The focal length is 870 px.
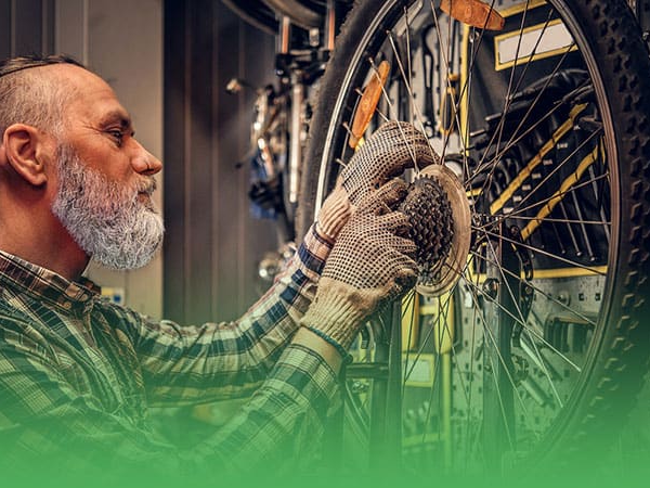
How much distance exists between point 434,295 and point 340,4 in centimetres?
116

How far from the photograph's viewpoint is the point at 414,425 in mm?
2211

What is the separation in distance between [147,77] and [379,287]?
2.31m

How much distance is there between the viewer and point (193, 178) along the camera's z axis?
3394 mm

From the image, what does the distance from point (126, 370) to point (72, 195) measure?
28 centimetres

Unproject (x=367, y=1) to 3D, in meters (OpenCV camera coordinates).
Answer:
(0.08, -0.45, 1.61)

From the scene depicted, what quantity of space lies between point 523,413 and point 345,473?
0.53 metres

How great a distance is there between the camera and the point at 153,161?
1.29 meters

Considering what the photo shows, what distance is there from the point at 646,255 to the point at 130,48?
2.46 m

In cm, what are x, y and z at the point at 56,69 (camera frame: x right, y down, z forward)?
(-39, -25, 126)

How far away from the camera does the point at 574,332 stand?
1.65m

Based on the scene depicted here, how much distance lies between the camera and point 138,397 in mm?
1321

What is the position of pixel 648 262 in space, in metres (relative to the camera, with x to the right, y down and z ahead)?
(0.41, 0.02, 1.12)

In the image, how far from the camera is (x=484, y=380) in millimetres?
1436

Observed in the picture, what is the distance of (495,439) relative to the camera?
55.4 inches

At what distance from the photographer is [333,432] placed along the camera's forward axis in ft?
4.39

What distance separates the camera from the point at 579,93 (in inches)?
52.8

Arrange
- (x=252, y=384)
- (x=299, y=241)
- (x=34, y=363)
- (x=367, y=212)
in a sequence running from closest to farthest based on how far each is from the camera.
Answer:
1. (x=34, y=363)
2. (x=367, y=212)
3. (x=252, y=384)
4. (x=299, y=241)

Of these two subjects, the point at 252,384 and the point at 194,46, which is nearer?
the point at 252,384

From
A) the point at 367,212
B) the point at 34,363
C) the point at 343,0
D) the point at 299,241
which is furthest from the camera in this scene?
the point at 343,0

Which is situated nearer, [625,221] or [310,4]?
[625,221]

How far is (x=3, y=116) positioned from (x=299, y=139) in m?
1.47
